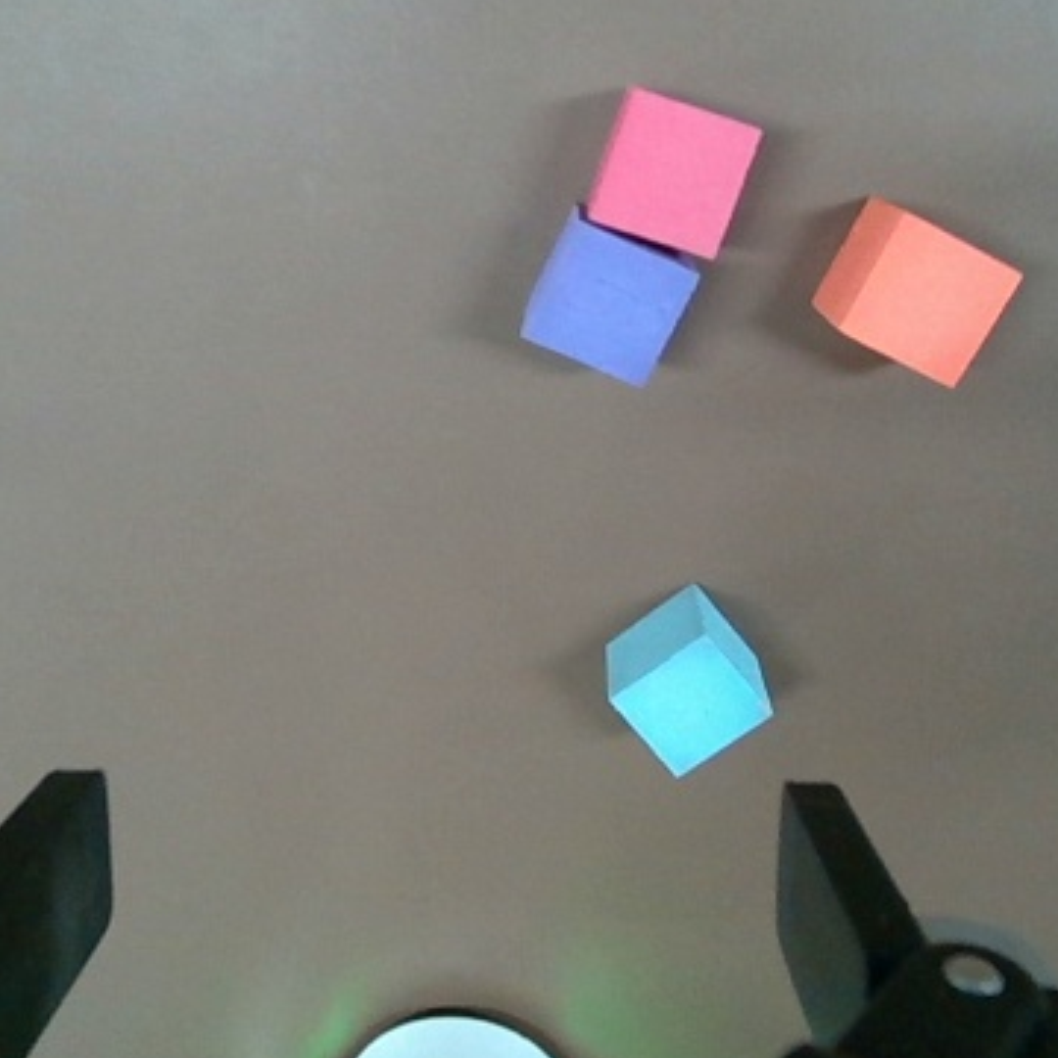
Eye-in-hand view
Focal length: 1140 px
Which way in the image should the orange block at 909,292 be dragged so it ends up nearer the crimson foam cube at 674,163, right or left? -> left
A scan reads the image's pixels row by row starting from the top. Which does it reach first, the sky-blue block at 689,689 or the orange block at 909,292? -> the orange block
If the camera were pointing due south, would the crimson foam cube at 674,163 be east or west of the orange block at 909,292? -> east
